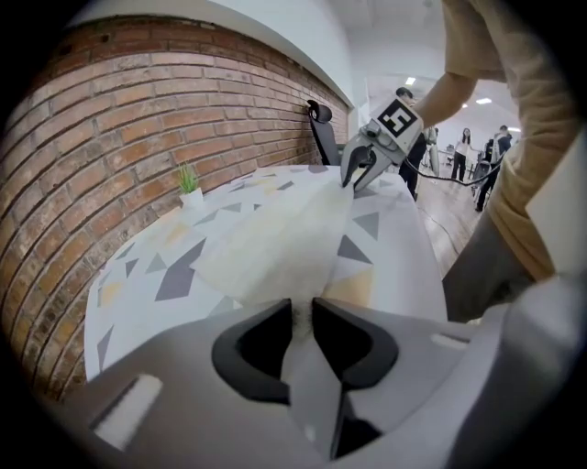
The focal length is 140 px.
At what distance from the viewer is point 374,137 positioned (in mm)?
207

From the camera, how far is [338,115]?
152.8 cm

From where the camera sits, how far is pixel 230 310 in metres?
0.12

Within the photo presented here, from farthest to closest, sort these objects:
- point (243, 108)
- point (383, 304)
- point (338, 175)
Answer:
point (243, 108)
point (338, 175)
point (383, 304)

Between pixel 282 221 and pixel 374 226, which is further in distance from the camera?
pixel 282 221

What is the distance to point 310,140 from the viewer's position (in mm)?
1010

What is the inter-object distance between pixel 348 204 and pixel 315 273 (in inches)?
6.32

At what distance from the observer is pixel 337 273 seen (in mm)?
135

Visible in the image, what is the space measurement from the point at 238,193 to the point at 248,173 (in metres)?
0.26

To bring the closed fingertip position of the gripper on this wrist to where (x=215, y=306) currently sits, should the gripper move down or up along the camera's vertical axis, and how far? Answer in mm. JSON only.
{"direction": "down", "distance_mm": 21}

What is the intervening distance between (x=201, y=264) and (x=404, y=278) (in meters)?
0.25

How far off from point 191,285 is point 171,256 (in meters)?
0.10

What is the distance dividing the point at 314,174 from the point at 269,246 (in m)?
0.35

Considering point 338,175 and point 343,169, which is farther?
point 338,175

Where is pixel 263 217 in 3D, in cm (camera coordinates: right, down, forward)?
(-5.6, -2.8, 24.7)

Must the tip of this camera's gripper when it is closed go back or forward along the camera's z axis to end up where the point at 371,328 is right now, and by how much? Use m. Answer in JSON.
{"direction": "back", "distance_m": 0.051}

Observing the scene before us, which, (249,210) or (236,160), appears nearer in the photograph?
(249,210)

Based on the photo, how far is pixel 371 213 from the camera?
0.700 ft

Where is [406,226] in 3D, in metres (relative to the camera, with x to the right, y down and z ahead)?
(0.172, -0.009, 0.177)

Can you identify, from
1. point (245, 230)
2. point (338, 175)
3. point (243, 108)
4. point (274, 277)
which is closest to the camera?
point (274, 277)

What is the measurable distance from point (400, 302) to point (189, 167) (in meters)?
0.58

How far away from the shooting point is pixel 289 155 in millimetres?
816

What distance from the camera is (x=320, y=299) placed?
0.10 m

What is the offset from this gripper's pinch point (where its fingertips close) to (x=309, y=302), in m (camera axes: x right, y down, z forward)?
(0.006, 0.013, 0.011)

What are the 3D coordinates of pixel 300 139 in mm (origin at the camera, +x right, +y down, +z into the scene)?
(44, -670, 879)

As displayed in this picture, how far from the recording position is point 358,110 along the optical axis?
183.9 centimetres

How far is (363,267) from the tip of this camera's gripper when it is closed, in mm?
73
